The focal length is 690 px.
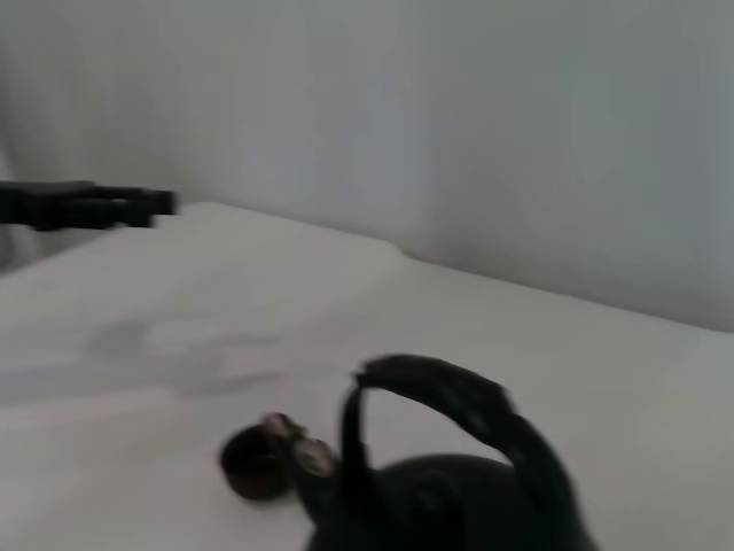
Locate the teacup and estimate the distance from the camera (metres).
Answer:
(249, 464), 0.437 metres

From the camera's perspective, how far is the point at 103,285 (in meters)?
0.797

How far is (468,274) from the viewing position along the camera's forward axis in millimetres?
700

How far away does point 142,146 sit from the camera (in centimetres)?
111.2

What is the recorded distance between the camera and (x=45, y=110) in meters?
1.268

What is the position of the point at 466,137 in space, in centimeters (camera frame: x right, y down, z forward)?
(8.9, -13.7, 68.0)

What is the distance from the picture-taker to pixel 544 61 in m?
0.589

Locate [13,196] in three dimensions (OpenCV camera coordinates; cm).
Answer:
(-23.8, -5.3, 46.2)

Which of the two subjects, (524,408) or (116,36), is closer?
(524,408)

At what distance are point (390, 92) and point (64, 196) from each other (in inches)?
14.39

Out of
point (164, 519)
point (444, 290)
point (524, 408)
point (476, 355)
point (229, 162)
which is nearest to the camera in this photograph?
point (164, 519)

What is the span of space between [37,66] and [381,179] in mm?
766

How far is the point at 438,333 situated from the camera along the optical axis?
1.956ft

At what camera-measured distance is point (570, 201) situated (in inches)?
24.84

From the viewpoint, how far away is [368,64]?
72.3 centimetres

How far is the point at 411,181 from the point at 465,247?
3.65 inches

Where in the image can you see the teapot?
(447, 505)

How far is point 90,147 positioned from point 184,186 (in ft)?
0.824

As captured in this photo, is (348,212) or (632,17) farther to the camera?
(348,212)
